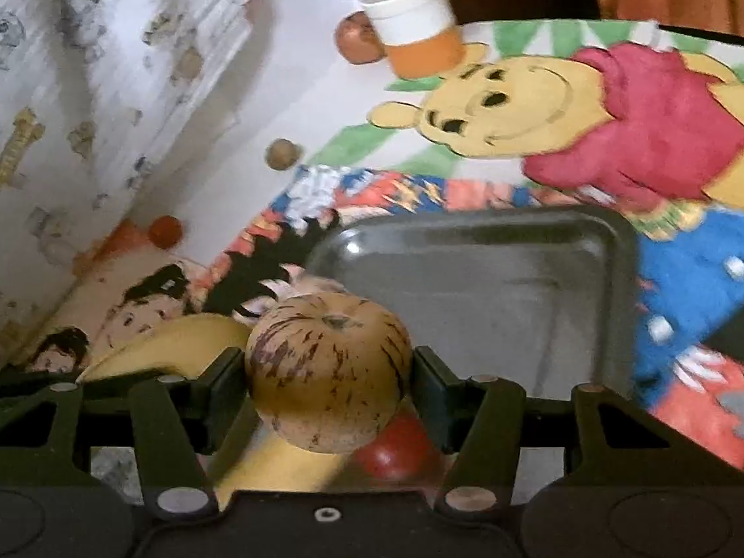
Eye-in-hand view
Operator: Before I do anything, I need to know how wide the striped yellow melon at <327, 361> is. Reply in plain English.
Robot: 43mm wide.
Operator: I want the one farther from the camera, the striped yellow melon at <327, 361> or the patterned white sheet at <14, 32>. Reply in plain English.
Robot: The patterned white sheet is farther.
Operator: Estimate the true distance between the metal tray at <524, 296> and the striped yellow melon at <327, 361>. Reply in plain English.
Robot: Just about 157mm.
